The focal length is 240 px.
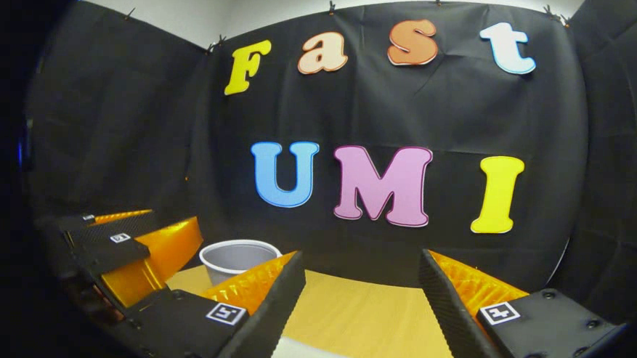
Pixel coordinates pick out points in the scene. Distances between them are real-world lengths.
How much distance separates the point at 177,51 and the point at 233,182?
3.308 feet

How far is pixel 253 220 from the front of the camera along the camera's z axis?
3.511ft

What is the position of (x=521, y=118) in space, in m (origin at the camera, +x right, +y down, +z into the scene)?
(0.698, -0.229, 0.558)

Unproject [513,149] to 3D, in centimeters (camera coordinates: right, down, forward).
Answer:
(65.6, -9.9, 58.0)

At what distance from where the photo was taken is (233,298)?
8.5 cm

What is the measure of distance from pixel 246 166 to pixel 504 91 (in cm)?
115.2

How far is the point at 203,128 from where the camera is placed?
122.9 centimetres

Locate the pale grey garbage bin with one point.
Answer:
(238, 261)

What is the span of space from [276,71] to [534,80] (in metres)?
1.15

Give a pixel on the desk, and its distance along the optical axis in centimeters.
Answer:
(388, 329), 52.7 centimeters

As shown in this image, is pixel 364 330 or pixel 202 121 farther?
pixel 202 121

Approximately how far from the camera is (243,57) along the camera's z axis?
3.694 ft

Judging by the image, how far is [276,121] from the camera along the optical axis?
3.303 feet

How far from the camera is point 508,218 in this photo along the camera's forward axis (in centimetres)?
60.4

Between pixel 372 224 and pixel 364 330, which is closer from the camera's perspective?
pixel 364 330

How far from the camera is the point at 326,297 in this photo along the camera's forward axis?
2.420 ft

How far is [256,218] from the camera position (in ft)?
3.49

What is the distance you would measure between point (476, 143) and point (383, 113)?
0.36m
